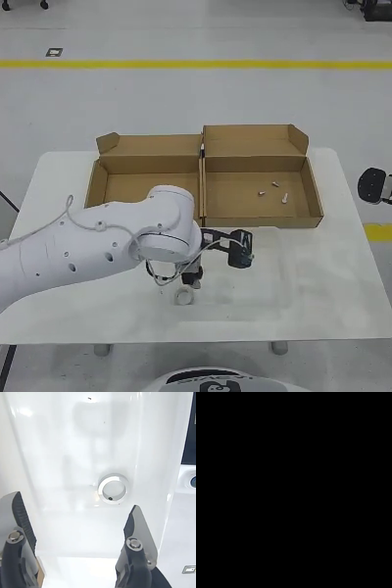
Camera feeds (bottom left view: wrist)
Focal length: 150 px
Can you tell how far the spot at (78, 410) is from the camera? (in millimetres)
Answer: about 199 mm
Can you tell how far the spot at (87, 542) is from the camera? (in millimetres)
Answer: about 307 mm
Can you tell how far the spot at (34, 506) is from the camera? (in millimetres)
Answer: about 266 mm
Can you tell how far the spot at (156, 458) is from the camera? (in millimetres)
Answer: about 227 mm
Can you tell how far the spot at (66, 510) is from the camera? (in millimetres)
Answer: about 270 mm
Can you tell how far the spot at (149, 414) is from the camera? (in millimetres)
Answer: about 202 mm
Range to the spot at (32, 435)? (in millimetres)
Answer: about 211 mm
